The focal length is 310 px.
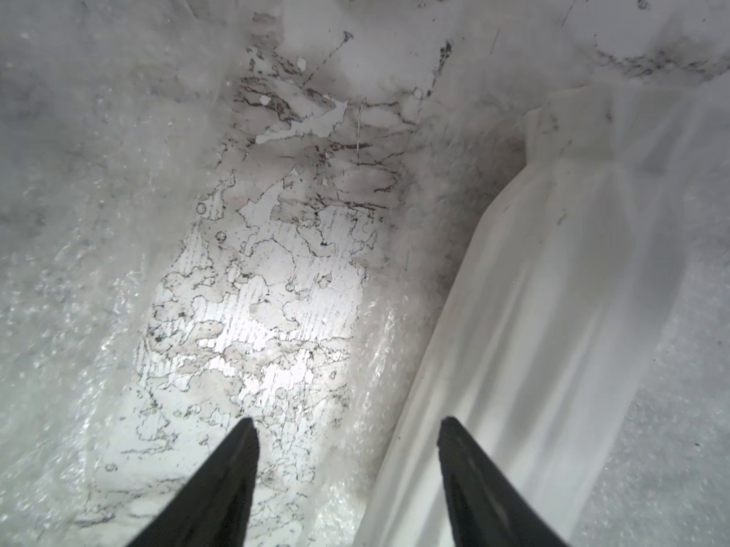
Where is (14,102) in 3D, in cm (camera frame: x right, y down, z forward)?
(-15.9, -7.2, 12.9)

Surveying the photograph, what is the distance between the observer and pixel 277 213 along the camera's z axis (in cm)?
16.0

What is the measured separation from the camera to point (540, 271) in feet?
0.395

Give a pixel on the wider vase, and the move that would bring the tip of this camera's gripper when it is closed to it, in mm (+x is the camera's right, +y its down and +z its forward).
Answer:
[539,308], offset (71, -36, 25)

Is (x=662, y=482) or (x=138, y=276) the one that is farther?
(x=662, y=482)

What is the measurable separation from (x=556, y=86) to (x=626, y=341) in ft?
0.448

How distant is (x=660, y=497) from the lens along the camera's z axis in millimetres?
253

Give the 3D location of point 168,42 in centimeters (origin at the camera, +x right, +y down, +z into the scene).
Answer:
(-9.2, -10.1, 13.6)

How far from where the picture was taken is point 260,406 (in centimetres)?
17.8

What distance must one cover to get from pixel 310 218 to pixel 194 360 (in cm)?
9.7

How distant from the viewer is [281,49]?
14.6 centimetres

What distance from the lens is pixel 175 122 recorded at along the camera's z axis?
143 mm

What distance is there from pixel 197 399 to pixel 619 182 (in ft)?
0.711

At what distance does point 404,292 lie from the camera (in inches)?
7.16

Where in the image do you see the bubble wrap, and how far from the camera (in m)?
[378,350], 0.185 m

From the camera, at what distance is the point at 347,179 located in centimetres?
16.4

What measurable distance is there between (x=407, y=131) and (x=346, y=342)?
115 mm

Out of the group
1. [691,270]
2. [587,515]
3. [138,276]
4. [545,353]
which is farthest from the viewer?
[587,515]

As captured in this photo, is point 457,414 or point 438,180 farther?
point 438,180
